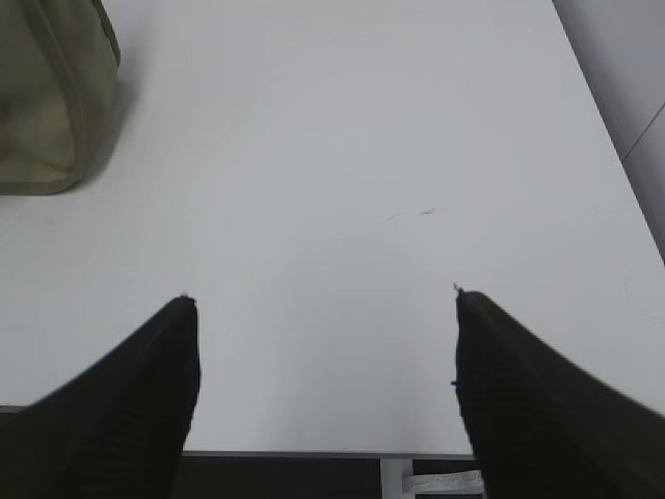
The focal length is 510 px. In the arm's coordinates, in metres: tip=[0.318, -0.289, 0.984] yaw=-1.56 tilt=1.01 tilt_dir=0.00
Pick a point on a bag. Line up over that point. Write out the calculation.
Bag: at (47, 94)
Spot straight below the gripper: (316, 479)
Offset right in the image ≈ -0.204 m
Offset up in the image ≈ 0.256 m
Image right, in the arm's axes = (cos(yaw), sin(yaw)) = (cos(-1.56), sin(-1.56)) = (0.011, -1.000)
Image up, in the arm's axes = (-sin(yaw), cos(yaw)) = (1.000, 0.011)
Move = offset right · image right + offset up · image up = -0.204 · (0.011, -1.000) + 0.256 · (1.000, 0.011) = (0.254, 0.207) m
Target = tip + move = (0.318, -0.289) + (0.254, 0.207) = (0.572, -0.082) m
Distance to move = √(0.254² + 0.207²) = 0.328 m
Already lined up (within 0.02 m)? 0.328 ≥ 0.02, so no
